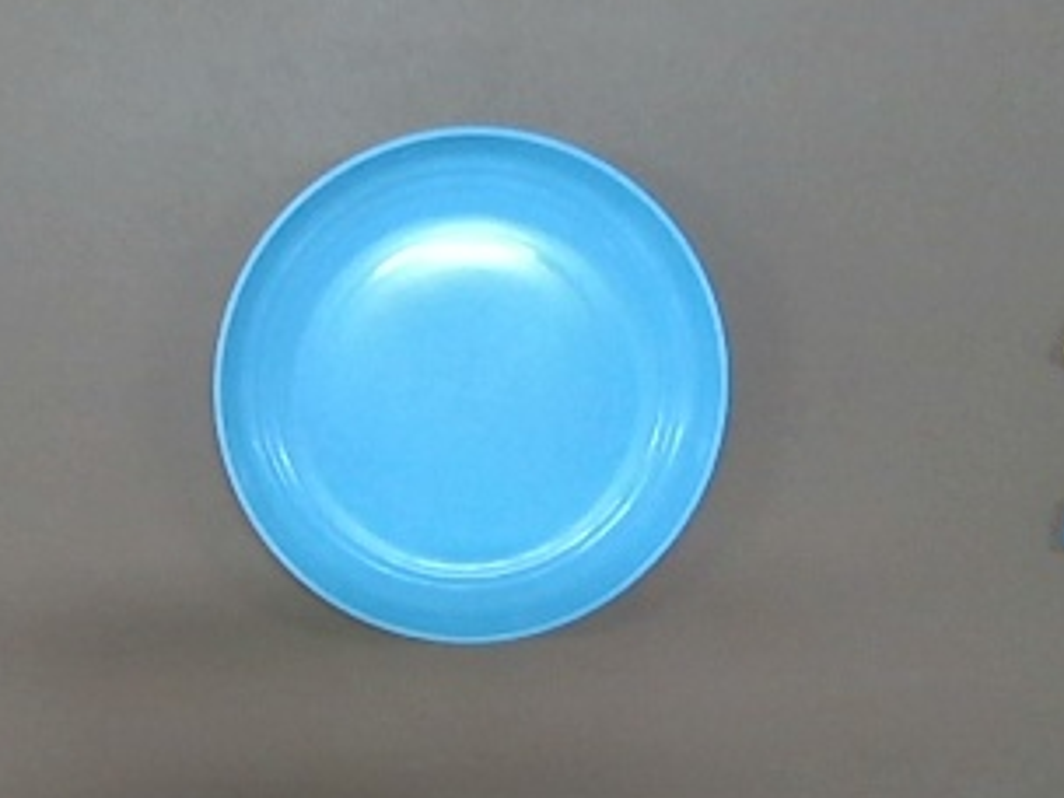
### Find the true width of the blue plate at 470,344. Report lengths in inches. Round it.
About 8 in.

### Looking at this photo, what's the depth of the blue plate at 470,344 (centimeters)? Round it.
It's about 53 cm away.

